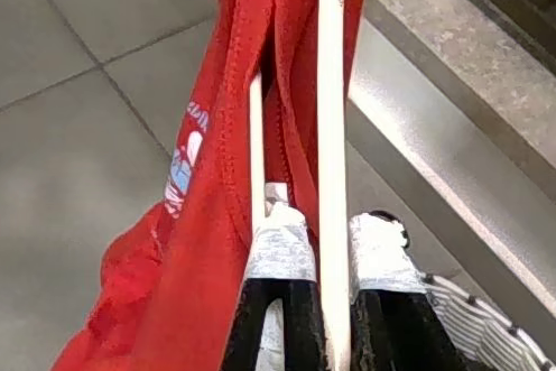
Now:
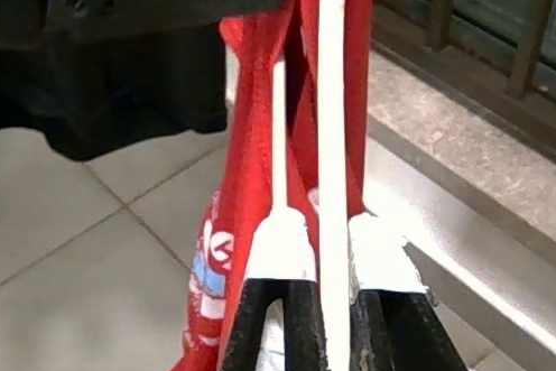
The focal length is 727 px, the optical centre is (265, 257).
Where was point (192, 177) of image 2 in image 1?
[175, 47]
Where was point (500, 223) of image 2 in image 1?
[497, 139]
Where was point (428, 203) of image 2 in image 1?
[424, 110]
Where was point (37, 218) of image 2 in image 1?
[2, 64]
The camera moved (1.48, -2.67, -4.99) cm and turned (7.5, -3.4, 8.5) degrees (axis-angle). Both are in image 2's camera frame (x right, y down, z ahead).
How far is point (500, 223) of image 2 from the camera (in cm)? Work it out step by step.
Same point in image 1: (497, 139)
Lens distortion: small
Without the rotation = (497, 139) rotated by (-7.5, 3.4, -8.5) degrees = (528, 197)
Parallax in x = 528 − 500 = 28 px
Pixels from centre = 528 − 265 = 263 px
Depth = (focal length × move right − pixels from centre × move ahead) / parallax = (727 × 1.48 − 263 × (-4.99)) / 28 = (1075.96 − (-1312.37)) / 28 = 2388.33 / 28 = 85.3 cm
